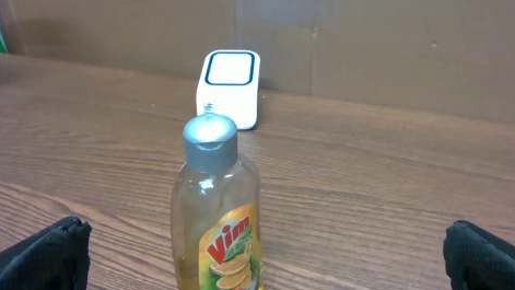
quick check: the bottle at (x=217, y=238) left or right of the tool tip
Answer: Left
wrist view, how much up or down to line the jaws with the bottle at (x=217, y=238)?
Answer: Down by 9.3 cm
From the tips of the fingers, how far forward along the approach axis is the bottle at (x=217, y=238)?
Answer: 9.3 cm
